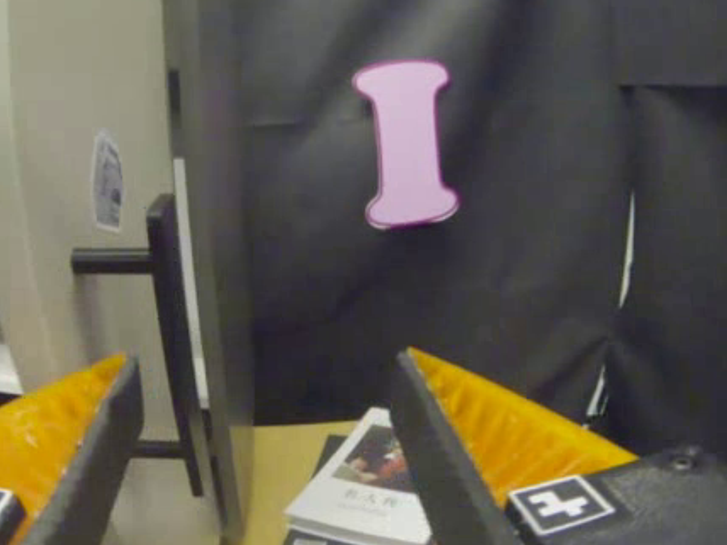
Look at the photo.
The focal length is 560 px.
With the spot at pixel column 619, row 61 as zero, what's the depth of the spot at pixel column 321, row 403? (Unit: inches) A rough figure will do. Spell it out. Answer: seven inches
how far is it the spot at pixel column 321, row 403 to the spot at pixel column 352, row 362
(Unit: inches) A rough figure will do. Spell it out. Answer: five inches
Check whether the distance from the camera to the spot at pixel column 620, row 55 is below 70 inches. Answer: yes
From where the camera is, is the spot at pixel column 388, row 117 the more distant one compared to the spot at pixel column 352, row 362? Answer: no
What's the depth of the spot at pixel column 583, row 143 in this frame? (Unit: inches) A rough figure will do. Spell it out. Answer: thirty-eight inches
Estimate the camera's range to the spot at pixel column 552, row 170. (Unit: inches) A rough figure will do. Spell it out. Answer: thirty-nine inches
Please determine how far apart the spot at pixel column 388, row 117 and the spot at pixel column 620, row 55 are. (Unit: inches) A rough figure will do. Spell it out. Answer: nineteen inches
